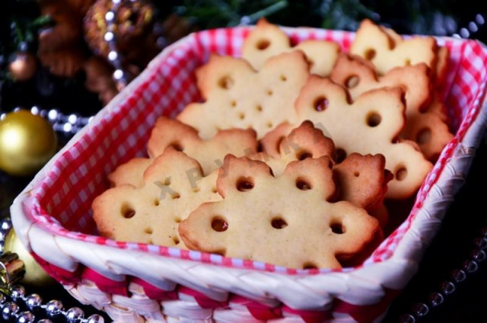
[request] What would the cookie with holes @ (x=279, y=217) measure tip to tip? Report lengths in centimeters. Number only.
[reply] 7
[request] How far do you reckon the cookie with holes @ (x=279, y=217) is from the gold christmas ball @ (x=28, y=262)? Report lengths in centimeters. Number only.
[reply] 11
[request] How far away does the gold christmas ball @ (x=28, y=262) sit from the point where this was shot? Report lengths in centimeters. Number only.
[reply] 40
